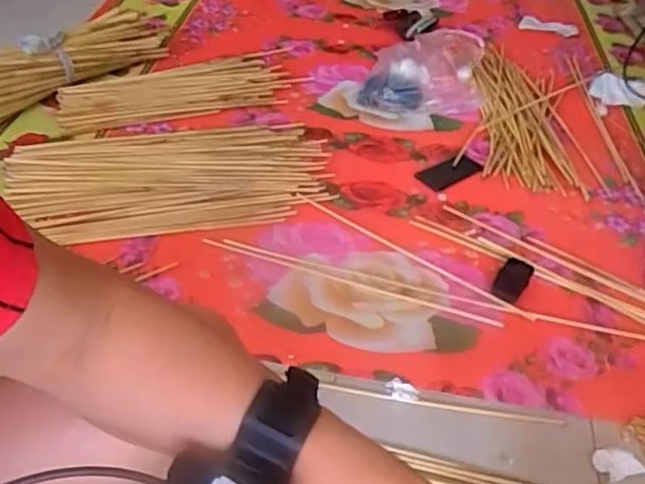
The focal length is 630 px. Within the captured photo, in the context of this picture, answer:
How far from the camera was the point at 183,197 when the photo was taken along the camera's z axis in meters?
1.249

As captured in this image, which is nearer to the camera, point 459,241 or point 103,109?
point 459,241

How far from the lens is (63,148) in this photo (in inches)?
51.90

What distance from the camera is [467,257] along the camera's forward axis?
4.057ft

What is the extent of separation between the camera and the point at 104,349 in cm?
34.9

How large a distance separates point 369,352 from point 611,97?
3.966 ft

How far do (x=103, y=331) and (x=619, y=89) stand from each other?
1.807 metres

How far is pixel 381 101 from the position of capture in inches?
62.75

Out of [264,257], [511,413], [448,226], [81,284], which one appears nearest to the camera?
[81,284]

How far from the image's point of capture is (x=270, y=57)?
5.605 feet

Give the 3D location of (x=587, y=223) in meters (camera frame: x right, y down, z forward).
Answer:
(0.563, -0.039, 1.378)

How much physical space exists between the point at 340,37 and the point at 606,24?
1023mm

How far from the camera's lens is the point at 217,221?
122.9 centimetres

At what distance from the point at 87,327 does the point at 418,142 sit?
4.158 ft

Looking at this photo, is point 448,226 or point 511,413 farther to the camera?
point 448,226

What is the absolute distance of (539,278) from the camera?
1201 mm

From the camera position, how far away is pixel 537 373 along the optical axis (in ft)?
3.411

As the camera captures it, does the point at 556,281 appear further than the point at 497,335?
Yes

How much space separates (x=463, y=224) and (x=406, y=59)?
1.883ft

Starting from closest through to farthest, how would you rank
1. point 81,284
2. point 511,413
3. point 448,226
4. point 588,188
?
point 81,284 < point 511,413 < point 448,226 < point 588,188

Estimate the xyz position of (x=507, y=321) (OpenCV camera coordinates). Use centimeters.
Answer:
(31.8, 13.7, 111.1)

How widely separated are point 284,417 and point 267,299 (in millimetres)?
751

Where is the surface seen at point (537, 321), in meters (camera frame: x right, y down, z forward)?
(0.373, 0.138, 1.123)
